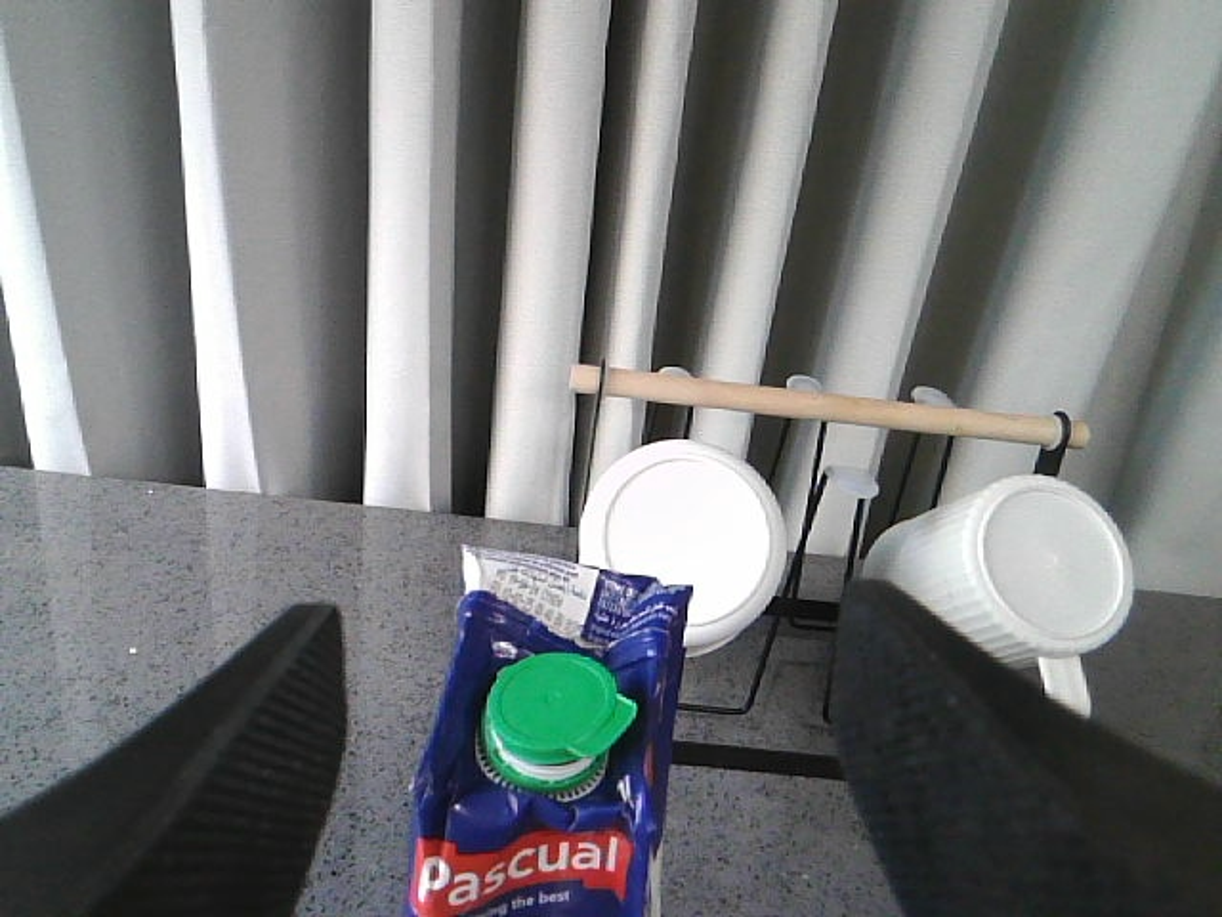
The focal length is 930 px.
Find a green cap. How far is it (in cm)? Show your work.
Position in the image: (558, 711)
Endpoints: (484, 721), (631, 721)
Apparent span = 631 - 484 = 147 px
Actual span ~ 3.4 cm
Distance from the camera = focal length * actual span / apparent span = 930 * 3.4 / 147 = 21.5 cm
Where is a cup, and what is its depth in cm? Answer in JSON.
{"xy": [1024, 564], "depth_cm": 38.8}
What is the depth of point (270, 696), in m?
0.087
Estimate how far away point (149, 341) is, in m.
0.616
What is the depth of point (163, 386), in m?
0.635
